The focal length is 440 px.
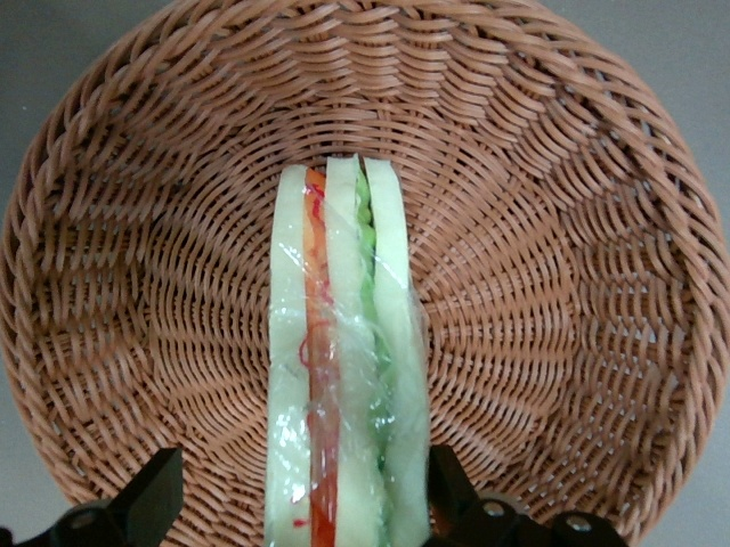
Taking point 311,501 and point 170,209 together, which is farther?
point 170,209

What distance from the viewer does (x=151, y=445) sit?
22.6 cm

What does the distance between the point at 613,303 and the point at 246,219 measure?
169mm

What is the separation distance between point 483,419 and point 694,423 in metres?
0.089

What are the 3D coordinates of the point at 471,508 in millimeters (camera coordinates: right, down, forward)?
(25, 56, 107)

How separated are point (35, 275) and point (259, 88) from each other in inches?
4.71

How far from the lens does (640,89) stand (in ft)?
0.483

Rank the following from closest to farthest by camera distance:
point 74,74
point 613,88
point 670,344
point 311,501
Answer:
point 311,501
point 613,88
point 670,344
point 74,74

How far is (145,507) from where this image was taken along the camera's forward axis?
116 millimetres

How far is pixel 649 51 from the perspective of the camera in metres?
0.195

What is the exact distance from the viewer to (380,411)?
0.133 meters

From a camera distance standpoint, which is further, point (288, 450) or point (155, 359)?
point (155, 359)

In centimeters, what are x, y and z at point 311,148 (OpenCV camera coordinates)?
(-2.5, -5.9, 19.9)

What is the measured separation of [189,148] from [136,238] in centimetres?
5.1

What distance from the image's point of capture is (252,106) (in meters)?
0.191

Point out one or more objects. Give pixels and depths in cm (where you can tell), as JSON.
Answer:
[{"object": "round reddish-brown wicker basket", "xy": [548, 228], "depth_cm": 20.2}, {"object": "clear-wrapped triangular sandwich", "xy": [348, 376]}]

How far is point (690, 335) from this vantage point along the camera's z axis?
16.8cm

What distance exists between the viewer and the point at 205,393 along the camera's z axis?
0.761ft
